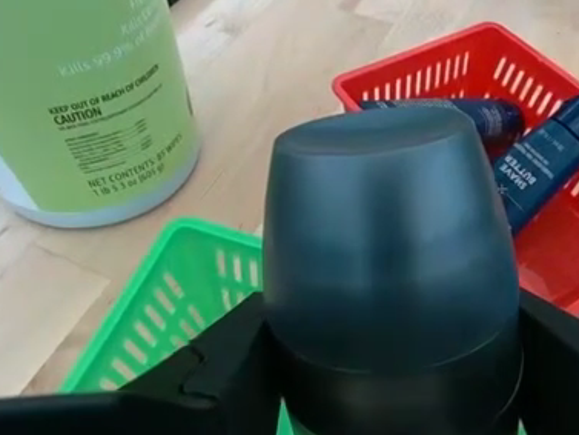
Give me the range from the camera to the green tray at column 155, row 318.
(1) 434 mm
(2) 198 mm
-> 2
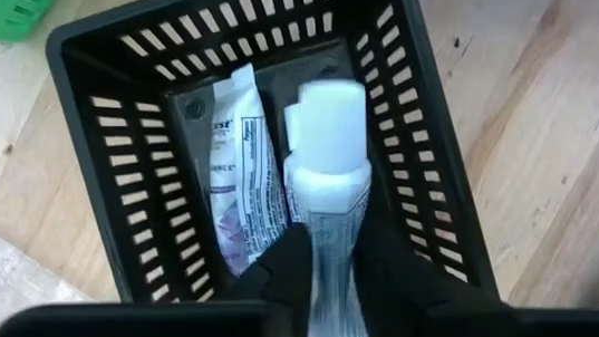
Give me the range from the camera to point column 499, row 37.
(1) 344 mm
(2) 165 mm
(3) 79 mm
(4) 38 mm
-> 2
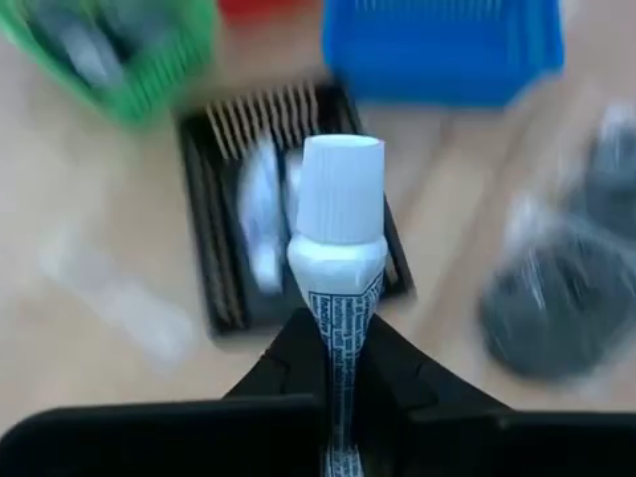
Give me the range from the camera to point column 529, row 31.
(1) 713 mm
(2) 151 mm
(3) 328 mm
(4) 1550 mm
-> 3
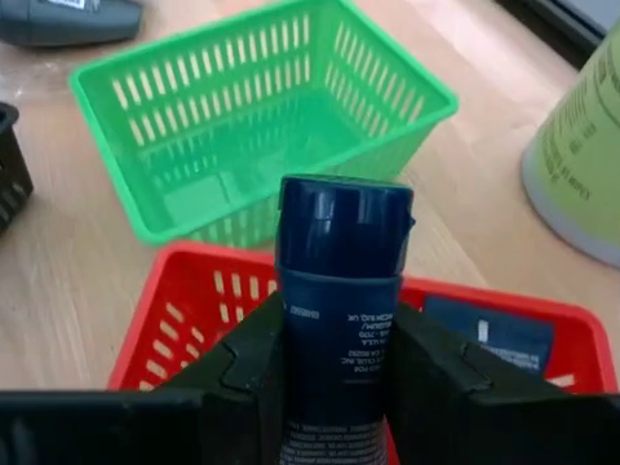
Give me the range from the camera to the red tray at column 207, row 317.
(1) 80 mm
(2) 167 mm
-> 2
